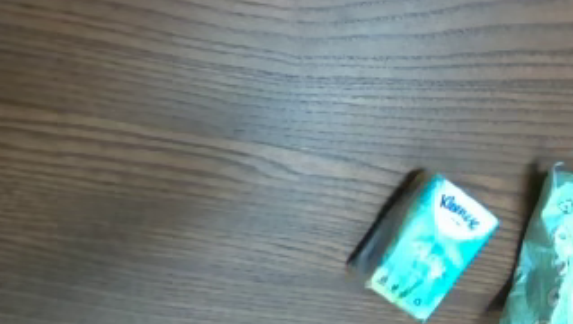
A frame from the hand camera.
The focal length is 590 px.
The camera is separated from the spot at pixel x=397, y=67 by 33.8 cm.
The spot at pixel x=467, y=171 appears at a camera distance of 35.2 cm.
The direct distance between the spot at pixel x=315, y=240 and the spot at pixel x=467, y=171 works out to 10.2 cm.
